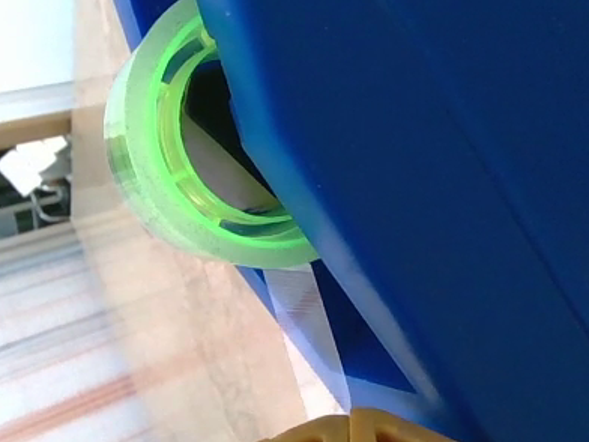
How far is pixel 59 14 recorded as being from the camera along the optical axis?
1.842 ft

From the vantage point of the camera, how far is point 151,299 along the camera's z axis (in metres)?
0.561

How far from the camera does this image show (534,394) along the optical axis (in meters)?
0.082

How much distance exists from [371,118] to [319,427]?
0.145 feet

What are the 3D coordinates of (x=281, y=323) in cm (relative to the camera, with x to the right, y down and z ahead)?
(-0.2, 2.0, 11.8)

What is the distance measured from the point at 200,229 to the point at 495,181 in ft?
0.136

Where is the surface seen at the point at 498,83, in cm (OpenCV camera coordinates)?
(2.9, -1.9, 8.1)

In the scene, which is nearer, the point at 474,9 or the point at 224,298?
the point at 474,9

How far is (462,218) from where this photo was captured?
7.9 cm

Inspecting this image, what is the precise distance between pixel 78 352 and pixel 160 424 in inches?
8.55

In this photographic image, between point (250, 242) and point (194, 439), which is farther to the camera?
point (194, 439)

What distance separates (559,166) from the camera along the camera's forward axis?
84mm

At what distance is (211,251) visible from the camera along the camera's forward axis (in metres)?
0.087

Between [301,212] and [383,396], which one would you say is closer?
[301,212]

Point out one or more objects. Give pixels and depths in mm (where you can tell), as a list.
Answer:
- green roll [197, 146]: 82 mm
- clear tape strip [307, 319]

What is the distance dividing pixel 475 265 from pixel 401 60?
0.096 ft

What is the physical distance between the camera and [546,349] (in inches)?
3.25

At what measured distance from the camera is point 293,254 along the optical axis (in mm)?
88
